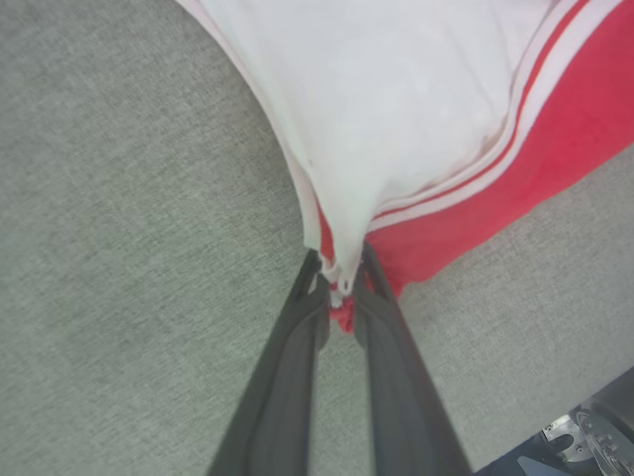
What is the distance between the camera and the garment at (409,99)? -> Approx. 10.5 cm.
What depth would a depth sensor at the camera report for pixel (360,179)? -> Approx. 10.6 cm.
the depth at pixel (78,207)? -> Approx. 12.4 cm.
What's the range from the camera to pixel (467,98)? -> Approx. 10.4 cm.
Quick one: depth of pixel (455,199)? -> Approx. 11.3 cm.
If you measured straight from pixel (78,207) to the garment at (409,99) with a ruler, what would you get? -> Approx. 12.3 cm.
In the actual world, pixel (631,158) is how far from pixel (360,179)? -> Approx. 12.1 cm.
